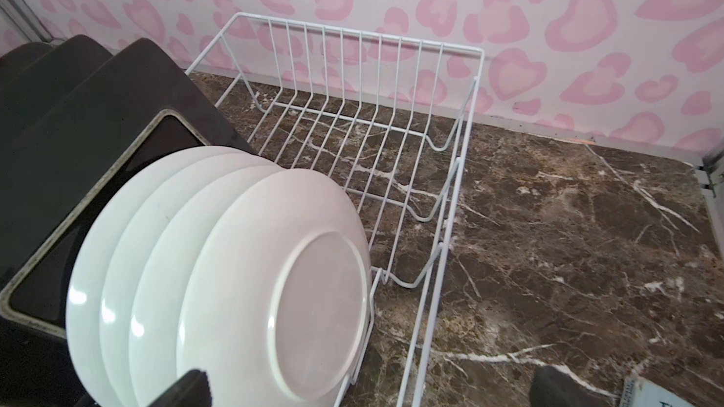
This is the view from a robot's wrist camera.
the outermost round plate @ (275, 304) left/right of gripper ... left
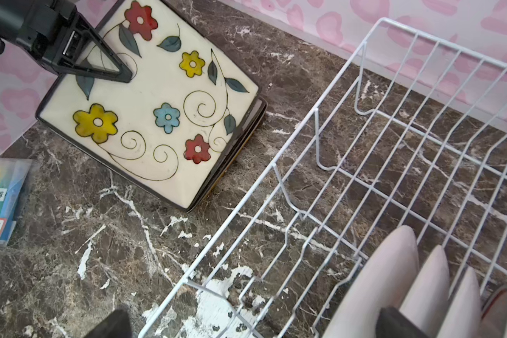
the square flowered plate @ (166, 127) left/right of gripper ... left
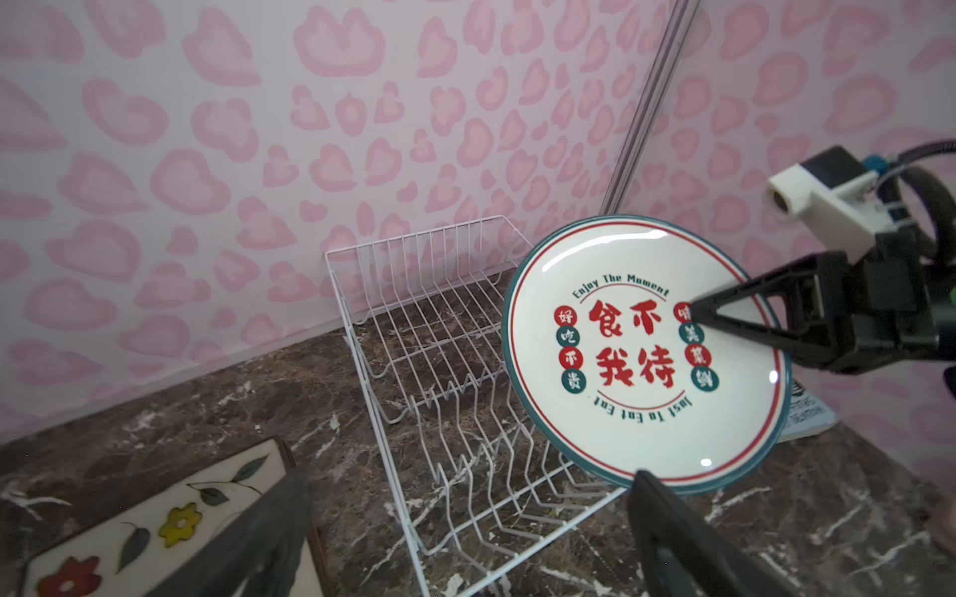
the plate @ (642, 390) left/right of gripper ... right
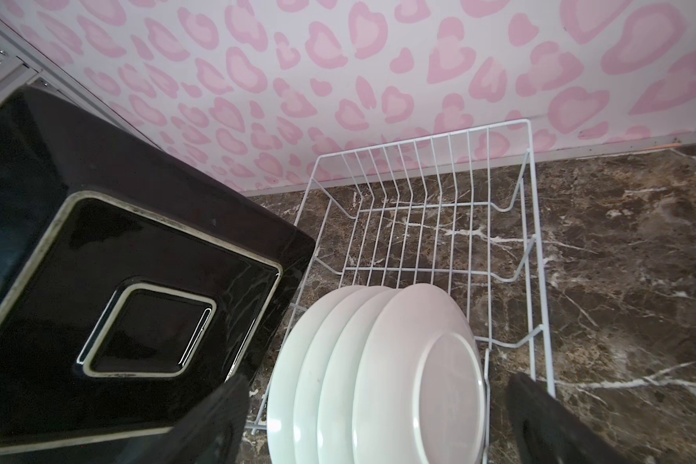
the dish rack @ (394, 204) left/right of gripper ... right
